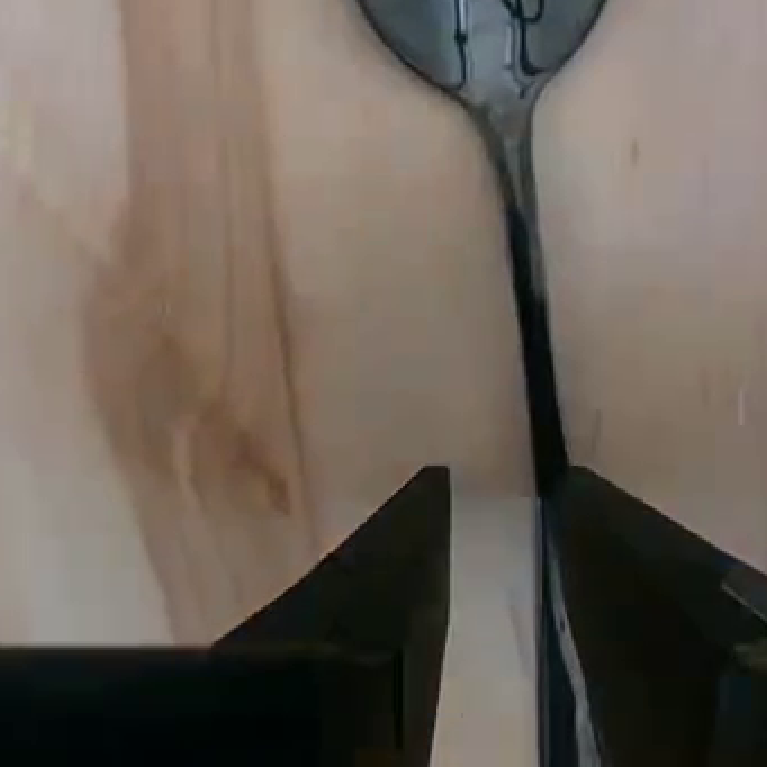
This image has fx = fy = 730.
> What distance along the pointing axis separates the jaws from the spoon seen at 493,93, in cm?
1.2
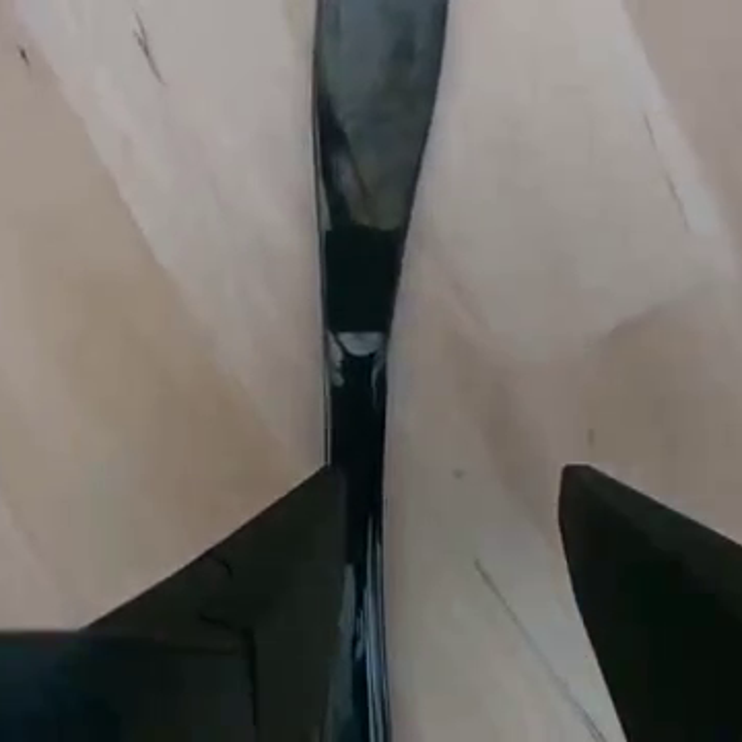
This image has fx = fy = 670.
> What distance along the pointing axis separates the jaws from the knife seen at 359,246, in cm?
1.7
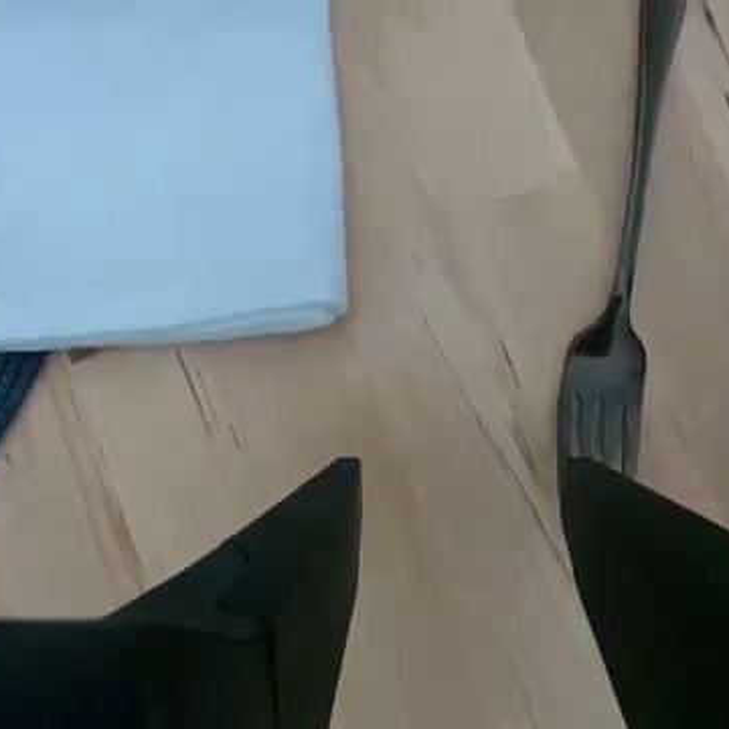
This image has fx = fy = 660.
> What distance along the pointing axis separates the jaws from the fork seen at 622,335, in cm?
10.3
